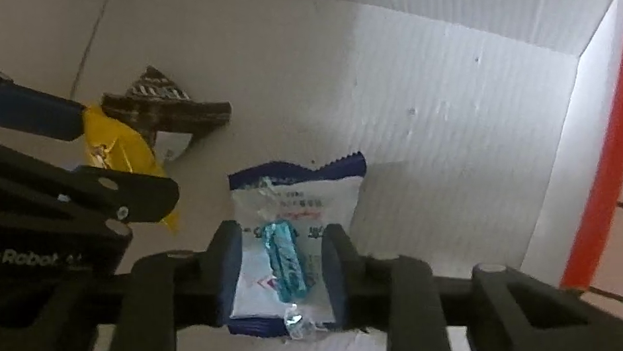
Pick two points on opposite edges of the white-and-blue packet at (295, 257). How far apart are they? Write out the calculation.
Actual span ≈ 7.9 cm
Edges: (294, 339), (297, 164)
Span in pixels = √((297 − 294)² + (339 − 164)²) = 175 px
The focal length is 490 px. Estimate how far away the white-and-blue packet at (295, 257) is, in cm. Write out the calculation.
Depth = focal length × actual span ÷ span in pixels = 490 × 7.9 ÷ 175 = 22.1 cm
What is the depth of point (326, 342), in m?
0.209
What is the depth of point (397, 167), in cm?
21.3
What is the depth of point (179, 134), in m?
0.231
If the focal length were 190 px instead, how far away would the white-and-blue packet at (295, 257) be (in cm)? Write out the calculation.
Depth = focal length × actual span ÷ span in pixels = 190 × 7.9 ÷ 175 = 8.6 cm
